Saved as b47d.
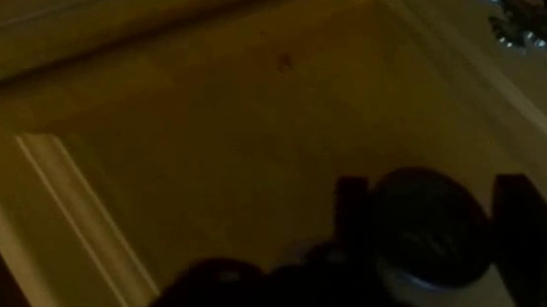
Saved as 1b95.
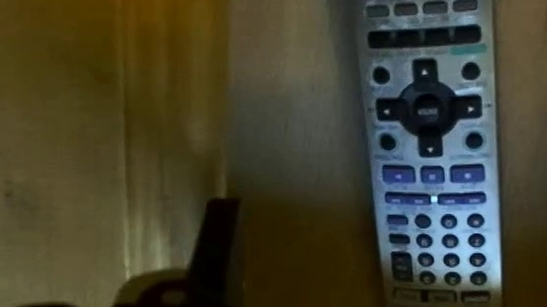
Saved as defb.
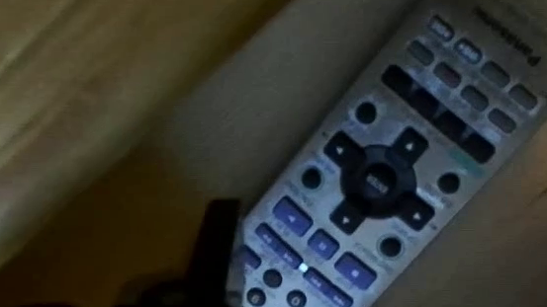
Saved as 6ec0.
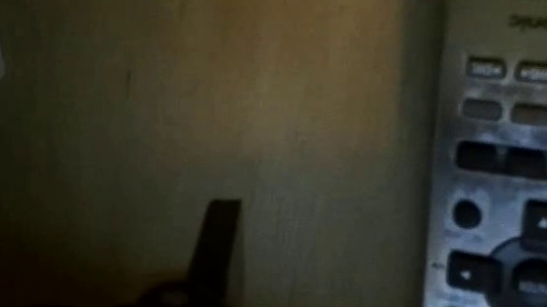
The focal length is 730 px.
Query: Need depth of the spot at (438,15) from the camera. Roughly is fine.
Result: 177 mm.
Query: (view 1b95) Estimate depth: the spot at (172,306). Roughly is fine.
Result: 113 mm.
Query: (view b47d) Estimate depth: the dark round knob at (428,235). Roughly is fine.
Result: 173 mm.
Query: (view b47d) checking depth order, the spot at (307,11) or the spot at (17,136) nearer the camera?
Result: The spot at (17,136).
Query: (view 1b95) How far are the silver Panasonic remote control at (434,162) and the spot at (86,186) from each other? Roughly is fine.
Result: 156 mm.
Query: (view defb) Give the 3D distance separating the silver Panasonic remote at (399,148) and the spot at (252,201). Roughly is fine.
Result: 62 mm.
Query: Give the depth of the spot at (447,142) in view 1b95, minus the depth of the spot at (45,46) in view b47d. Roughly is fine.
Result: 65 mm.
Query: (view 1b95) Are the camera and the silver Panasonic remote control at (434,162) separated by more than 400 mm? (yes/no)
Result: No.
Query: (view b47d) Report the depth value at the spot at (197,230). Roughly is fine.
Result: 193 mm.
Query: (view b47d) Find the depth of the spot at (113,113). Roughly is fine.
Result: 204 mm.
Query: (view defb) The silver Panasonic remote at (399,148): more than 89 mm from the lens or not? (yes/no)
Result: Yes.
